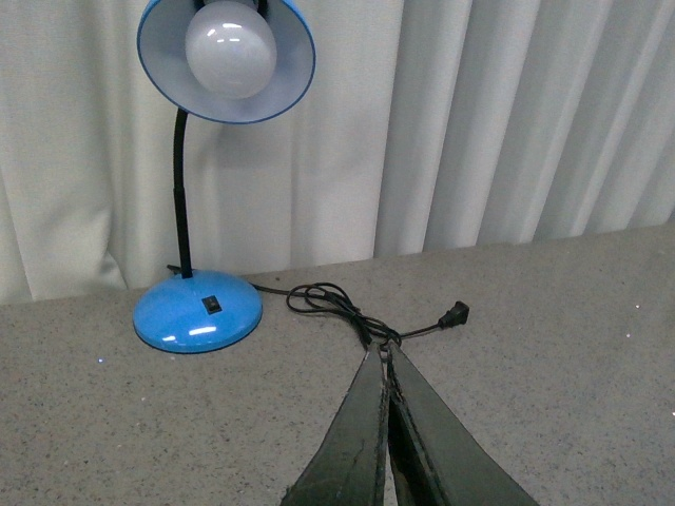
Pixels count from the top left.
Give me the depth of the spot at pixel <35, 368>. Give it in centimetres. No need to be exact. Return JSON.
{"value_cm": 40}
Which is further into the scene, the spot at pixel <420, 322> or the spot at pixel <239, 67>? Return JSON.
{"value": "spot at pixel <420, 322>"}
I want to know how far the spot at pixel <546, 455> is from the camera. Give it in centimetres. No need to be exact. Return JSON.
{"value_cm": 35}
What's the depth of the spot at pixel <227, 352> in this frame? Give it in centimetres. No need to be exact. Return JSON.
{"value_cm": 44}
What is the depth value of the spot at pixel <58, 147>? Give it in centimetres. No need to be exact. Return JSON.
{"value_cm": 41}
